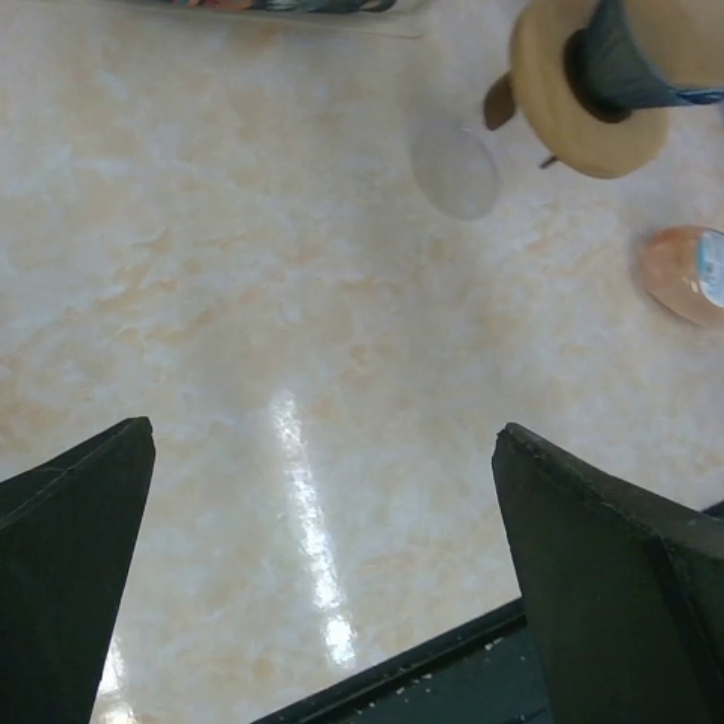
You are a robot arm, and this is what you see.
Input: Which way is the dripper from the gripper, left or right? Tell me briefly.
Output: In the photo, the dripper is found to the right of the gripper.
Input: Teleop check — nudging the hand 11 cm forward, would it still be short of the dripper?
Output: Yes
